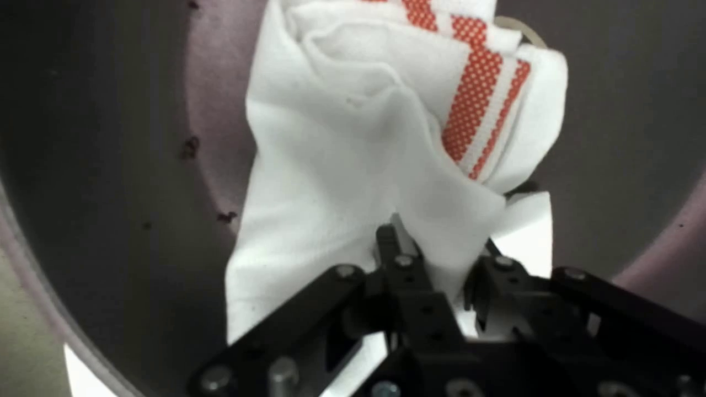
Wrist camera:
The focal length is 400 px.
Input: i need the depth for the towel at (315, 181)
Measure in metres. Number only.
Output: 0.152
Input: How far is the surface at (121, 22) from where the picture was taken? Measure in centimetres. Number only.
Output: 14.5
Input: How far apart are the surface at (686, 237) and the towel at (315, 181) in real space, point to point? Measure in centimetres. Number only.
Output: 18.2
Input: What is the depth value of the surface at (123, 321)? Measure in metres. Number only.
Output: 0.169
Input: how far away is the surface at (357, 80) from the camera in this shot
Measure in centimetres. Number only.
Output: 14.4
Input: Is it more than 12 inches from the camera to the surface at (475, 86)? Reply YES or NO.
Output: NO.
